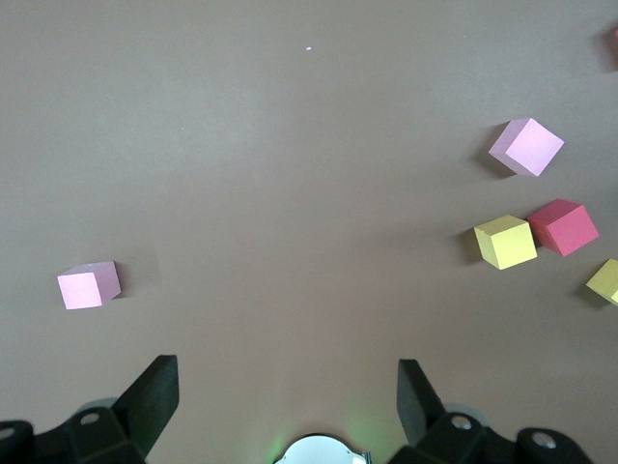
Operator: In the actual world, pixel (231,100) is how far from pixel (38,69)? Use a full sentence.
Robot: The distance of pixel (231,100) from pixel (38,69) is about 12.1 inches.
Operator: Which sits in front relative to the camera, pixel (231,100) or pixel (206,330)? Use a full sentence.
Robot: From the camera's viewpoint, the closer of pixel (231,100) and pixel (206,330) is pixel (231,100).
Operator: Measure pixel (48,83) to pixel (206,330), straight line. Use a full sentence.
Robot: A string stretched from pixel (48,83) to pixel (206,330) would measure 19.0 inches.
Operator: Any idea how far pixel (112,28) is from pixel (249,406)? Use a full sentence.
Robot: As the crow flies, pixel (112,28) to pixel (249,406) is 27.3 inches.
